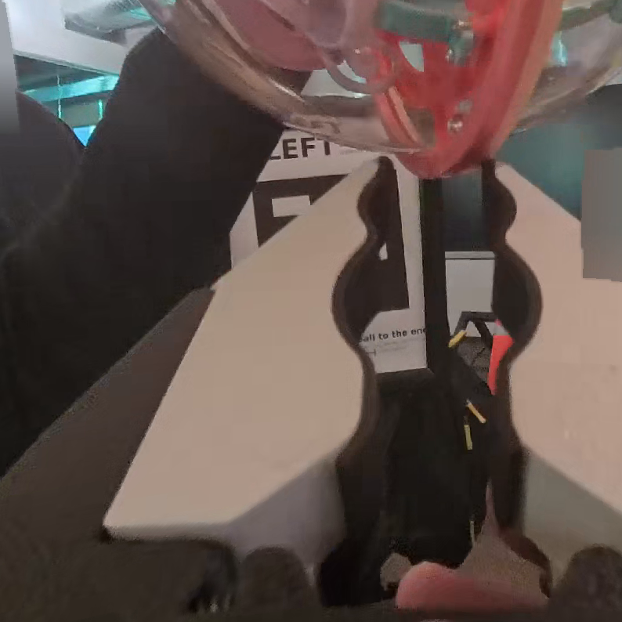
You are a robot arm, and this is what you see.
Prompt: I'd like the distance from the camera to the surface at 619,464. Use millimeters.
Response: roughly 66 mm

Prompt: please estimate depth for the surface at 519,41
Use millimeters.
Response: roughly 88 mm

Prompt: is the surface at 49,150 further away than 3000 mm from cam
Response: no

Prompt: Order the surface at 562,13 and the surface at 29,439 by distance to the camera: which is closest?
Response: the surface at 562,13

